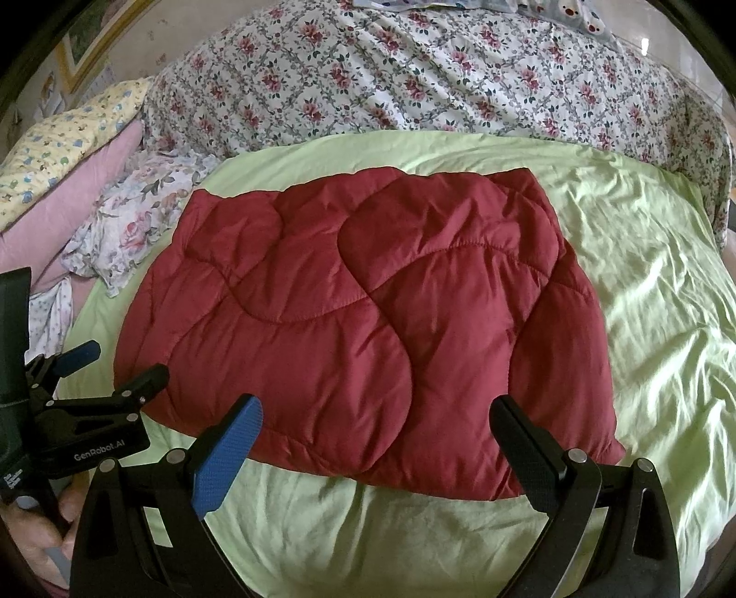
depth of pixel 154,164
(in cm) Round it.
about 48cm
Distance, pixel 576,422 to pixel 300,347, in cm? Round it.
about 18cm
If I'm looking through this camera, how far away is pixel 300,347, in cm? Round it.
about 18cm
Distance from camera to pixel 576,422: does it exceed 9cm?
yes
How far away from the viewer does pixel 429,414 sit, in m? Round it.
about 0.15m
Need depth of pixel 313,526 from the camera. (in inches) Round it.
about 8in
